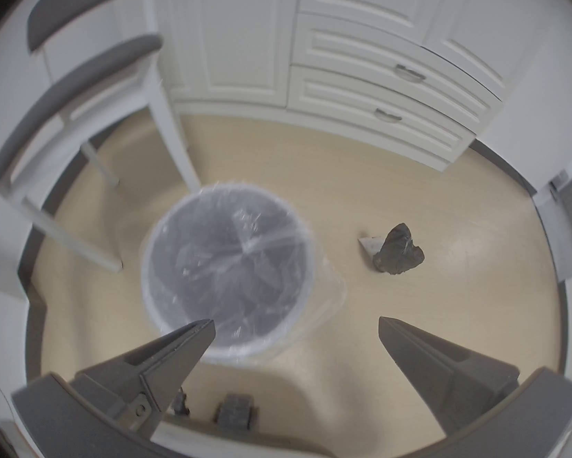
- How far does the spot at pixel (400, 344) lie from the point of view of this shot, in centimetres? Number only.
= 6.5
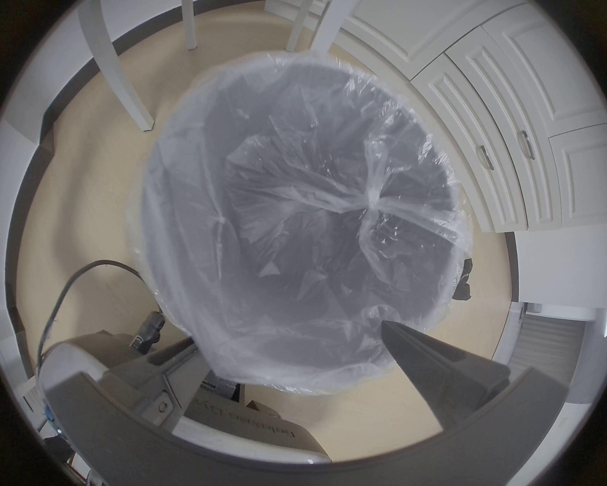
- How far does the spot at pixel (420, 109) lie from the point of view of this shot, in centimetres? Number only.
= 44.4
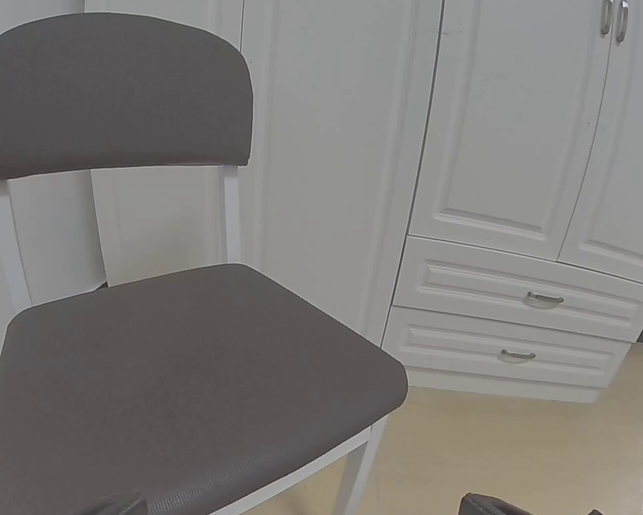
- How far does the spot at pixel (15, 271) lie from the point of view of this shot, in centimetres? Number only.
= 35.4
